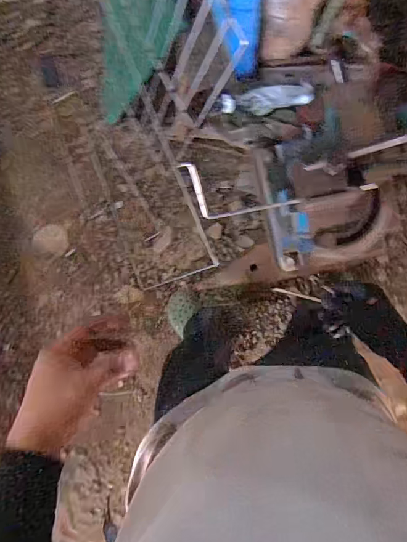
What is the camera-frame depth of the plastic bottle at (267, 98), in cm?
77.6
